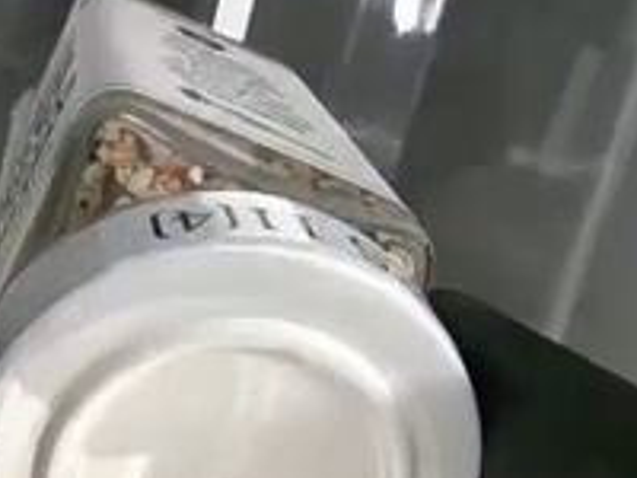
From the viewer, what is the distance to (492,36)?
270 mm

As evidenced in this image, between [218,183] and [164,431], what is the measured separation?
0.028 m

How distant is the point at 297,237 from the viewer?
0.092 meters

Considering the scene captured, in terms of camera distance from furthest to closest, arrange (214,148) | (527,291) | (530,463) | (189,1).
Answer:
(189,1)
(527,291)
(214,148)
(530,463)

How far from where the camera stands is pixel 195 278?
90 mm

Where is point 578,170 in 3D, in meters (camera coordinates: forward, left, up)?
(0.230, -0.053, 0.015)

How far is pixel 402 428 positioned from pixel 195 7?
0.193 m

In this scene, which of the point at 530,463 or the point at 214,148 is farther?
the point at 214,148

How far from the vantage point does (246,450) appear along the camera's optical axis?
0.095m

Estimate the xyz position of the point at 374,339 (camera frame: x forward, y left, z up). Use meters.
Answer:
(0.094, -0.004, -0.009)

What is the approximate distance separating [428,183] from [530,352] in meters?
0.192

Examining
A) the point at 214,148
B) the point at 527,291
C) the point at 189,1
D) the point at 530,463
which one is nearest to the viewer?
the point at 530,463

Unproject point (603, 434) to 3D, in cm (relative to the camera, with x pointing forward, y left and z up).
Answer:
(7.9, -2.0, -1.4)

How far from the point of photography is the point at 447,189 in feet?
0.906

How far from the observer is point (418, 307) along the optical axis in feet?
0.309

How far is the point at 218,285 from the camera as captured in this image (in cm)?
9.0

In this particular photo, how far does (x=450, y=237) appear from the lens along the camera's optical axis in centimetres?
27.0

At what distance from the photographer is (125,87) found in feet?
0.404

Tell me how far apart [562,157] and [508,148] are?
0.020 metres

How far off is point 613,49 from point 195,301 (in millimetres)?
161

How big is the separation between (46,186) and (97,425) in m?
0.038

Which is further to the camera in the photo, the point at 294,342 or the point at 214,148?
the point at 214,148
